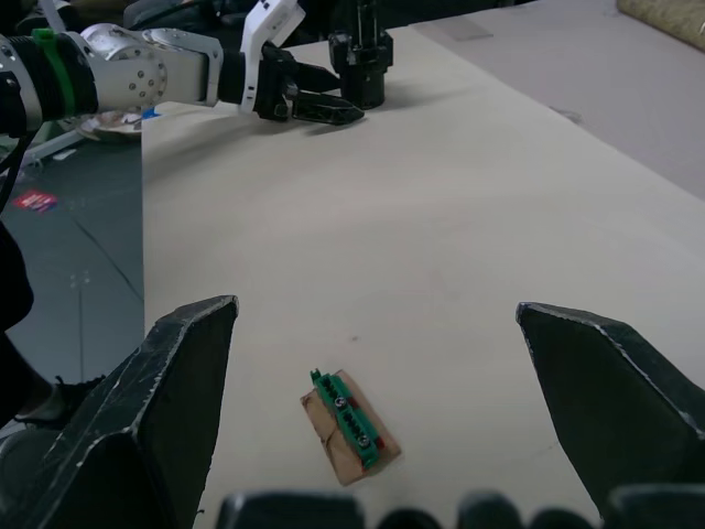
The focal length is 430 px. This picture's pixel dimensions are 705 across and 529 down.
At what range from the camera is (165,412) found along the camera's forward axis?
0.062 meters

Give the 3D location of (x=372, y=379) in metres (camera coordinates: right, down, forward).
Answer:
(0.010, 0.060, 0.217)

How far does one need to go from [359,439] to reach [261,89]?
0.336 m

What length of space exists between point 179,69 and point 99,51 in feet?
0.203

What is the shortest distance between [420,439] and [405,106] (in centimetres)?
34.8

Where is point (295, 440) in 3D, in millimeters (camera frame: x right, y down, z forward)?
(-26, 83, 196)

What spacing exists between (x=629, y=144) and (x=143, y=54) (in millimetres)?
414

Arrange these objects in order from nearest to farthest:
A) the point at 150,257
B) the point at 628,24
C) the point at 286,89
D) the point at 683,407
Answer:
1. the point at 683,407
2. the point at 150,257
3. the point at 286,89
4. the point at 628,24

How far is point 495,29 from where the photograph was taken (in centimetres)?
62.9

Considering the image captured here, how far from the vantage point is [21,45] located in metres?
0.298

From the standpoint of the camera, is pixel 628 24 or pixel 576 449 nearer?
pixel 576 449

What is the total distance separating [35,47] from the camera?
30.3cm

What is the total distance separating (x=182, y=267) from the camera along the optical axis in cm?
29.0

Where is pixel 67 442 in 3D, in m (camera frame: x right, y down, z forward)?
(-0.038, 0.024, 0.055)

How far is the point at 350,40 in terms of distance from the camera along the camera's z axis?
406 mm

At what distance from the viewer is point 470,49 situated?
569 millimetres

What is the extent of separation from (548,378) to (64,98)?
1.231ft

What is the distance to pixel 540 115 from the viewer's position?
0.407 m

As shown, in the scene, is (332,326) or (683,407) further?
(332,326)

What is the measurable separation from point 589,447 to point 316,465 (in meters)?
0.137

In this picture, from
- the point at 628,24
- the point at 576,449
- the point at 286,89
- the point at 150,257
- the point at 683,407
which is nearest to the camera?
the point at 683,407

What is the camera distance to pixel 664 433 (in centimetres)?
6.1

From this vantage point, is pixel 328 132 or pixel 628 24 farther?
pixel 628 24
